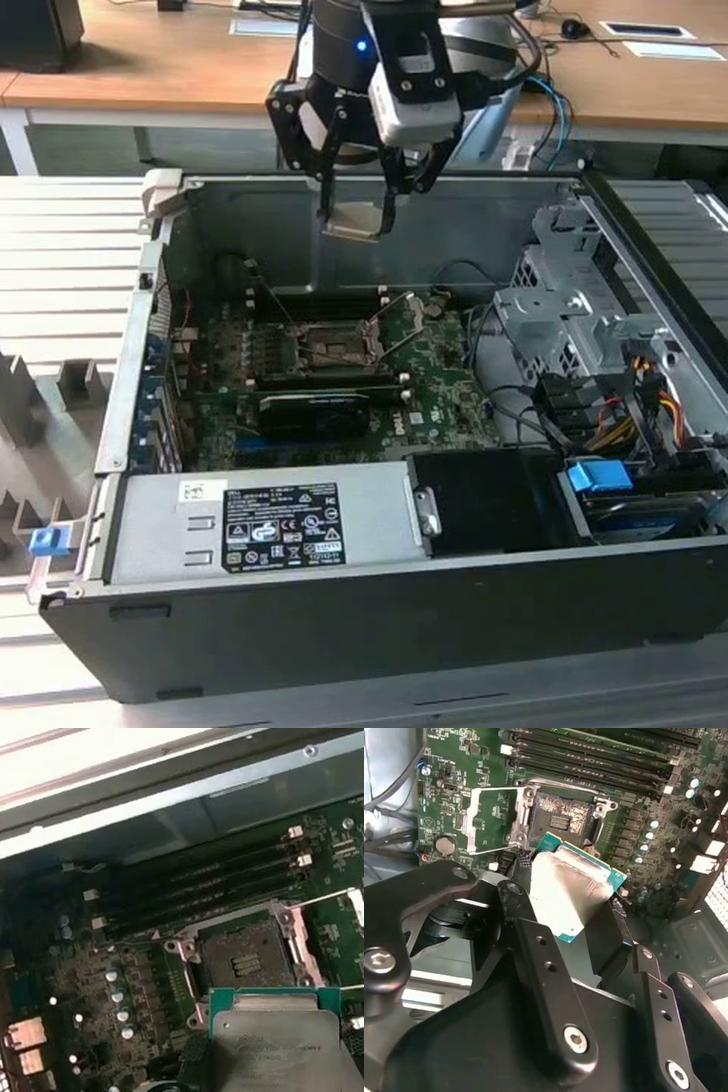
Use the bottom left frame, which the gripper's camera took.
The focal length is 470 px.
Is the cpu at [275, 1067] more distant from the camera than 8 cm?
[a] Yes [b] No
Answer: a
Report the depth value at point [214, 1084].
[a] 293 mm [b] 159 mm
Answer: b
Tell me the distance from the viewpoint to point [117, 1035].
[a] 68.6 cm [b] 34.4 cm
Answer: b
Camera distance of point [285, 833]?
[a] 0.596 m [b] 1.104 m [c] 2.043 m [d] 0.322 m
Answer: d
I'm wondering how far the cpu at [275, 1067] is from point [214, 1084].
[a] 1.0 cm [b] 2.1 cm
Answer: b
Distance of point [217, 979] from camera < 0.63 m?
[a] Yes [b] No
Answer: a
